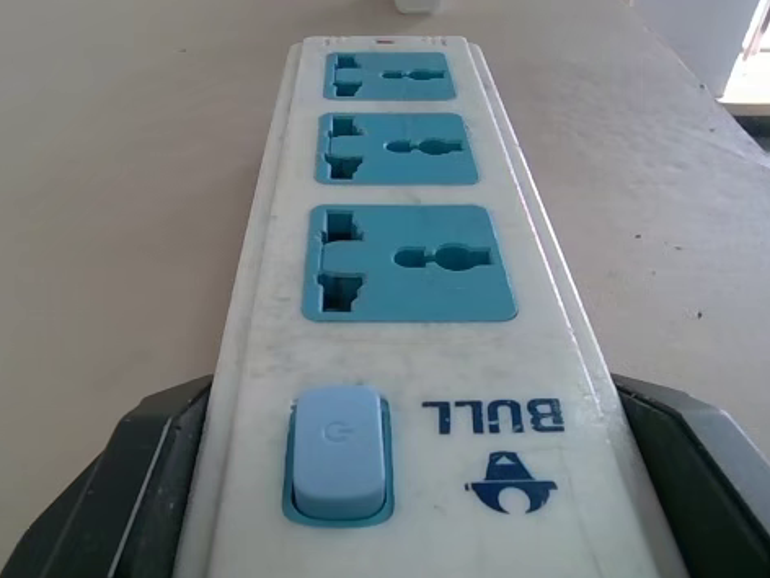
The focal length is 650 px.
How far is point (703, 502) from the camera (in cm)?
6.8
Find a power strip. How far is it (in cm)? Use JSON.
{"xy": [428, 526], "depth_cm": 7.2}
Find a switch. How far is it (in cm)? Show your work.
Pixel: (340, 469)
Edges: (291, 457), (385, 450)
Size in the image = sqrt((385 - 291)**2 + (457 - 450)**2) = 94 px
Real size ~ 1.1 cm
Depth = focal length * real size / size in the image = 650 * 1.1 / 94 = 7.6 cm
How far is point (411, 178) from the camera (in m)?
0.13
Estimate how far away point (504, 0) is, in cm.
31.5
